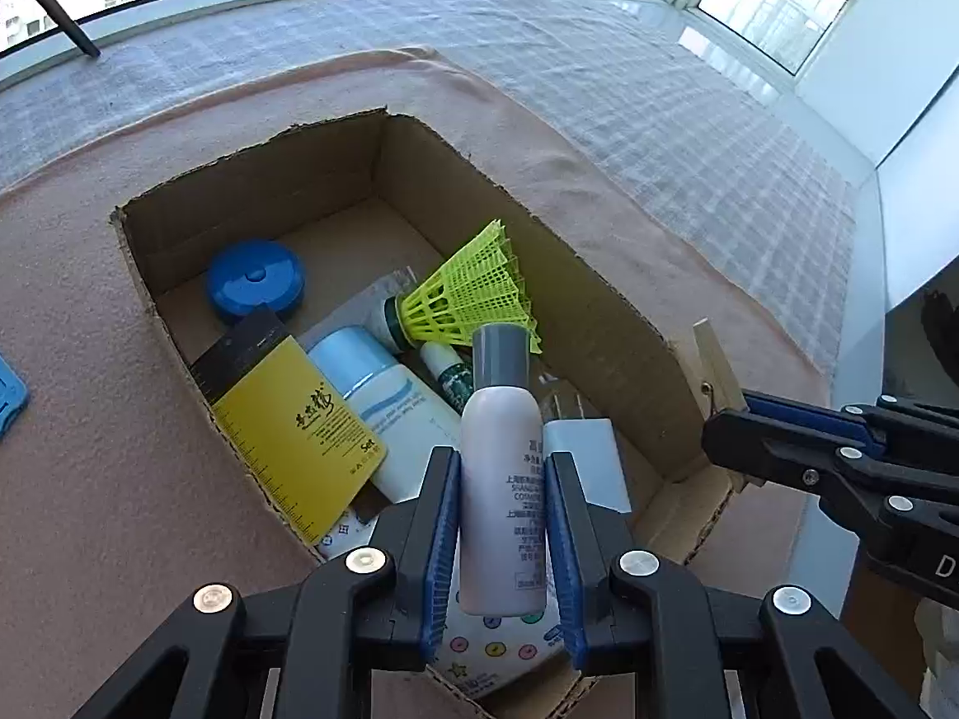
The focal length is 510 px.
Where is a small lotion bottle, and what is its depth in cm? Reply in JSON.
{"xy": [500, 547], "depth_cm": 10.2}
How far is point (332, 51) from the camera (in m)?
0.409
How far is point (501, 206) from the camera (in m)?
0.250
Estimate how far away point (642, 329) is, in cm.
22.9
